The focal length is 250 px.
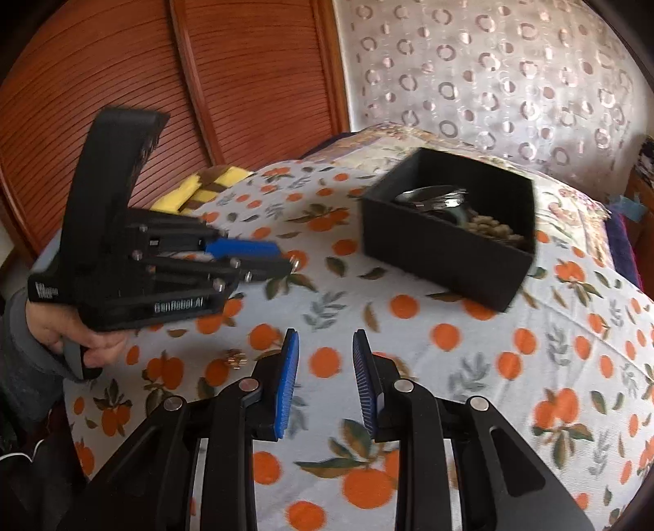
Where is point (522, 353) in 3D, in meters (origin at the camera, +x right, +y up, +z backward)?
(0.132, -0.052, -0.125)

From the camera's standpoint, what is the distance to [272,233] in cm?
25.1

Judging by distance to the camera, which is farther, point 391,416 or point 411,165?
point 411,165

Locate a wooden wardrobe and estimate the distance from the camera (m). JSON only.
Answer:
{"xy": [204, 82], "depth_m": 0.573}

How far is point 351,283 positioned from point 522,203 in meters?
0.179

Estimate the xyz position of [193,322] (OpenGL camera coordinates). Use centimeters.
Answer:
(-11.1, -3.9, -18.8)

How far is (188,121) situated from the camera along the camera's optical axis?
0.635 m

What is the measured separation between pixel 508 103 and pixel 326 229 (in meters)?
1.931

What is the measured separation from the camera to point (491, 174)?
190mm

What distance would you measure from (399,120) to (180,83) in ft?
5.847

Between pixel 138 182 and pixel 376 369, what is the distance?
0.855m

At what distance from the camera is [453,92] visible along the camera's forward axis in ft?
4.305

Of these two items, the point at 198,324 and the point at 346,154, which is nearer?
the point at 198,324

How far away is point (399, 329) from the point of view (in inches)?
6.21

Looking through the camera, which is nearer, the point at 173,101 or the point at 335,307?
the point at 335,307

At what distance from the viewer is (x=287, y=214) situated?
272 millimetres

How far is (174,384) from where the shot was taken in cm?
14.9

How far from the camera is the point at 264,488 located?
0.323 ft
